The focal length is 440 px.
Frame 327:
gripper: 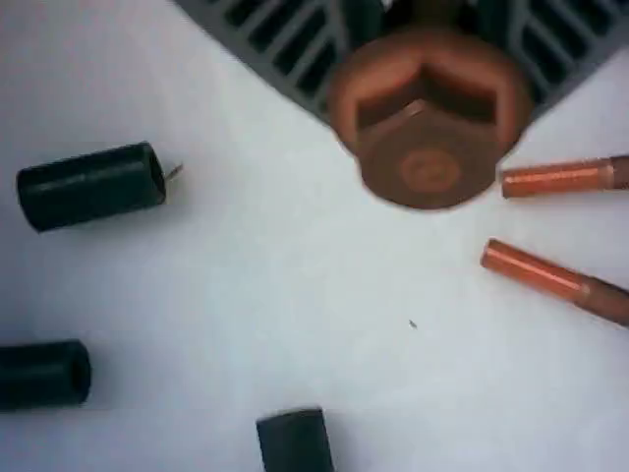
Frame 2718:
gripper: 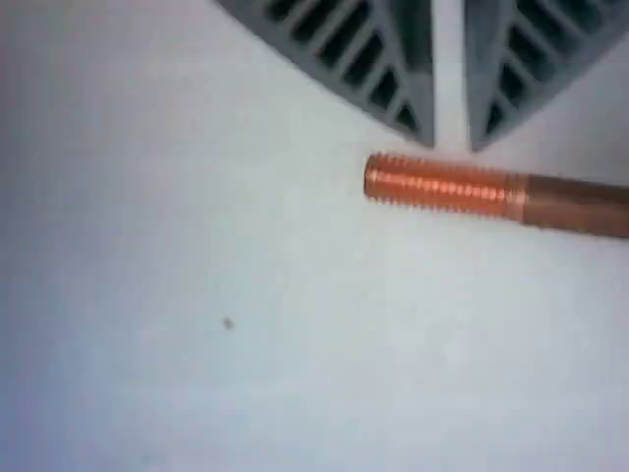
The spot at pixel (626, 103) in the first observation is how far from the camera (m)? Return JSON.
{"answer_m": 0.254}
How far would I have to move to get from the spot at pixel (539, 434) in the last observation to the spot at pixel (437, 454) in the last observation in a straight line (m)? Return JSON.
{"answer_m": 0.037}
